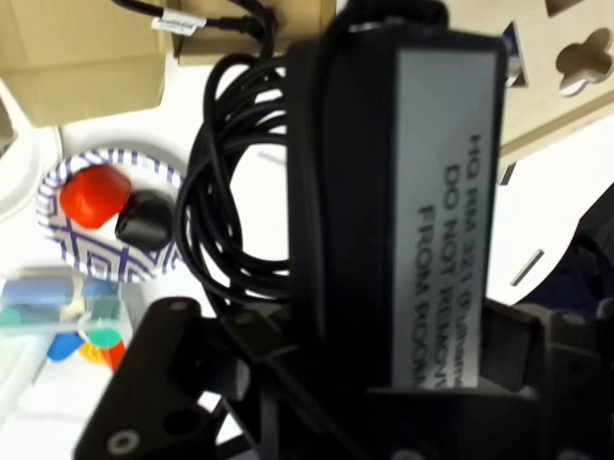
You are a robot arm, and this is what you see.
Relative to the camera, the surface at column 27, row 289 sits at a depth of 0.46 m.
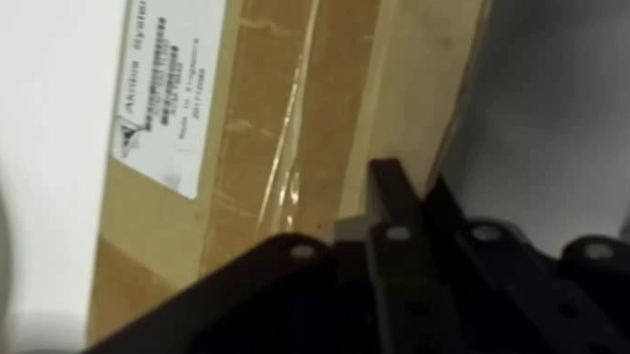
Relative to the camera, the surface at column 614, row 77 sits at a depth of 0.25 m.
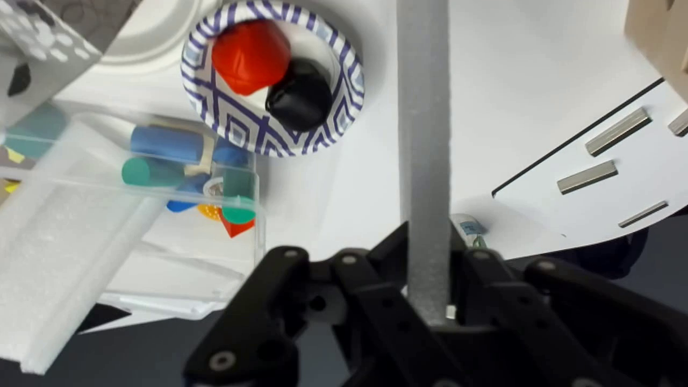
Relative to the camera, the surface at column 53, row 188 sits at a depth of 0.36 m.
